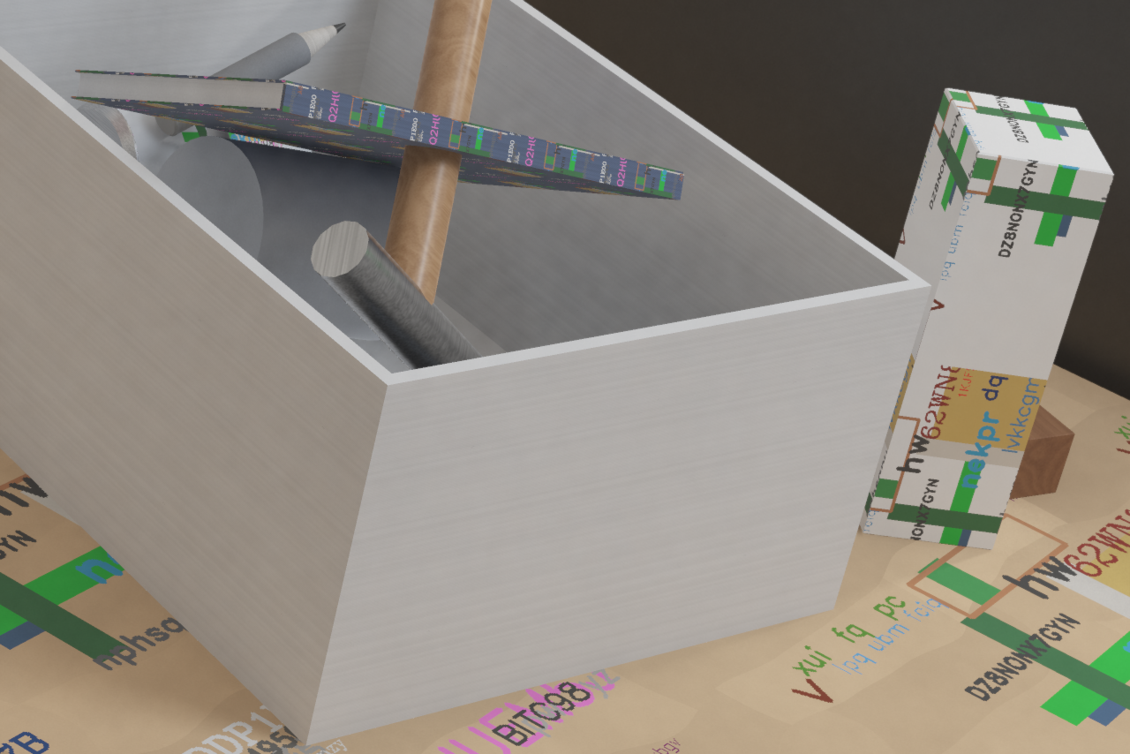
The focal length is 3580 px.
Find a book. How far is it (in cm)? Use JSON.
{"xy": [372, 131], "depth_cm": 149.7}
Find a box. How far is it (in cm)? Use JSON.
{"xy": [984, 309], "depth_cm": 165.9}
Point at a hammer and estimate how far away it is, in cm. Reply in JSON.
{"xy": [418, 211], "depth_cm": 152.2}
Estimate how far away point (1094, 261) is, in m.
1.913
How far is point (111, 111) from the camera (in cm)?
167.7
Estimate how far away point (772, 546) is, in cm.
158.9
